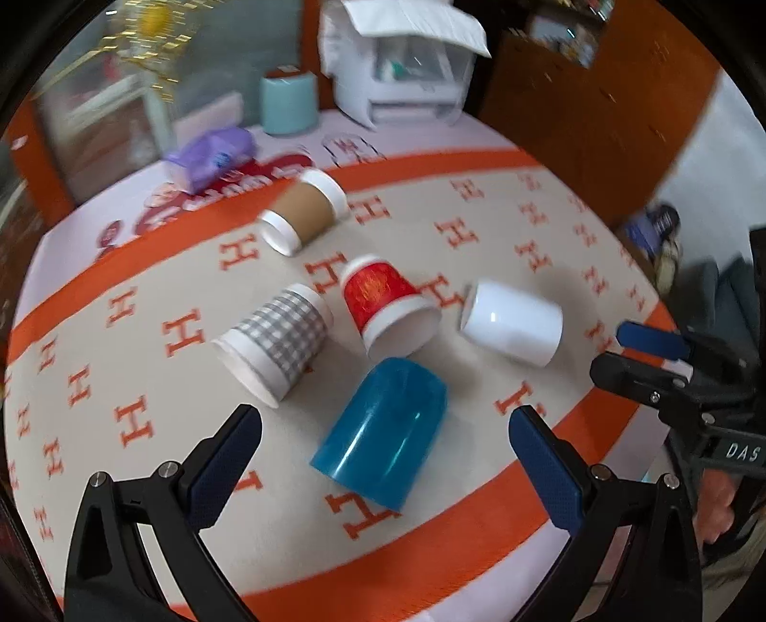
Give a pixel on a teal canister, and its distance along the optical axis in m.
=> (287, 103), 0.394 m
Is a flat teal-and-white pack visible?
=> No
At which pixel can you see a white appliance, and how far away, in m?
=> (402, 72), 0.392 m
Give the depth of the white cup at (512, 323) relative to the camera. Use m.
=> Its depth is about 0.245 m.
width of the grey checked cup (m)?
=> I'd put it at 0.060 m.
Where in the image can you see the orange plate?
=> I'd need a view that shows the orange plate, and this one doesn't.
